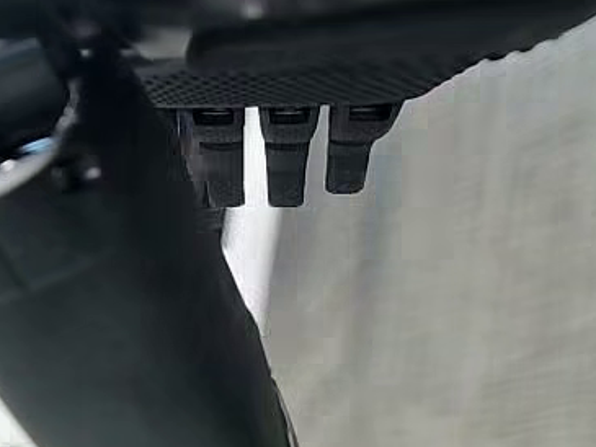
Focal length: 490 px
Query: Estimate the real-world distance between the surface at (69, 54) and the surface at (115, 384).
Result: 3.6 centimeters
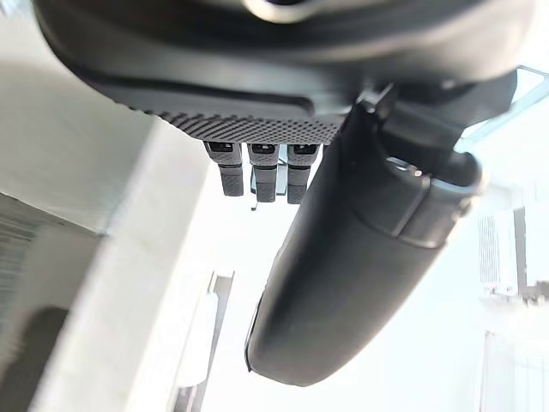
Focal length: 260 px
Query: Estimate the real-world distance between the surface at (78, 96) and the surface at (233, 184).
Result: 19.2 centimeters
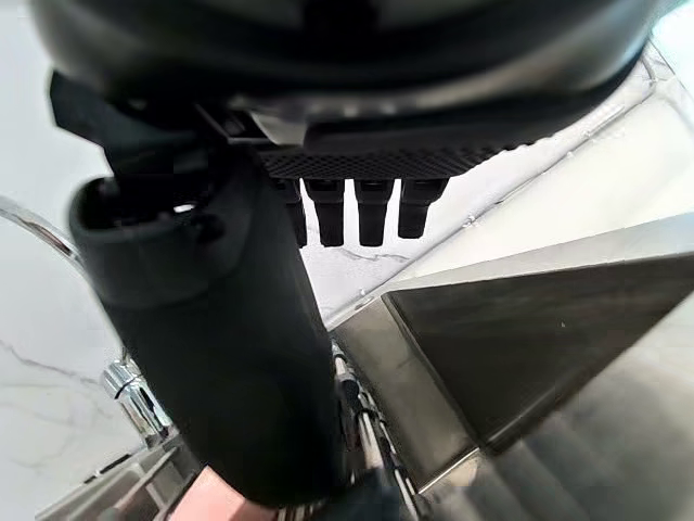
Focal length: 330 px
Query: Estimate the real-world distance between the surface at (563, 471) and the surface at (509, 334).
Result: 9.4 centimeters
